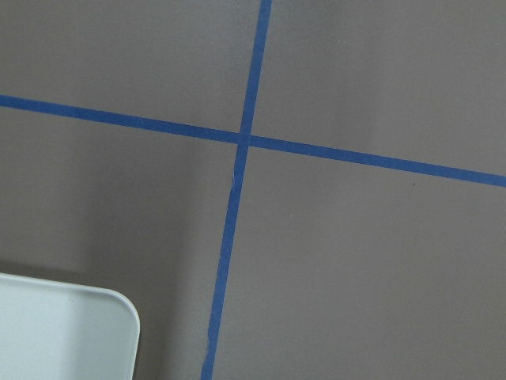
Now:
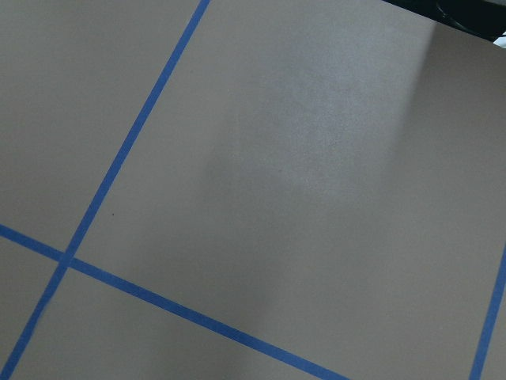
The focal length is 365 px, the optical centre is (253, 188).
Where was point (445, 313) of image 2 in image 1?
[213, 28]
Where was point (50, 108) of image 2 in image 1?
out of view
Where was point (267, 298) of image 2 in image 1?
[21, 56]
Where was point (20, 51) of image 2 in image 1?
out of view
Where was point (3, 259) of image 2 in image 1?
out of view
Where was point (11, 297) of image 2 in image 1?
out of view
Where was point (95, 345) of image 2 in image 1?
out of view
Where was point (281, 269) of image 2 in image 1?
[29, 23]
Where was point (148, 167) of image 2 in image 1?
out of view
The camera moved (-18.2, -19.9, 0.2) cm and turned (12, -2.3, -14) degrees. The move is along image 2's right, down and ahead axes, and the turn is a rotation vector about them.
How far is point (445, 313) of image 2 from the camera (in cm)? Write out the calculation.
Match in image 1: (213, 28)
Lens distortion: small
Without the rotation = (213, 28) rotated by (-12, 2.3, 14) degrees = (258, 109)
Parallax in y = 109 - 313 = -204 px
Pixels from centre = 109 - 188 = -79 px
Depth = (focal length * move down - pixels from centre * move ahead) / parallax = (365 * (-19.9) - (-79) * 0.2) / (-204) = (-7263.5 - (-15.8)) / (-204) = -7247.7 / (-204) = 35.5 cm
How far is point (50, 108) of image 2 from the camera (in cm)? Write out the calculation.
Match in image 1: out of view, so can't triangulate
Depth ~ 38.6 cm
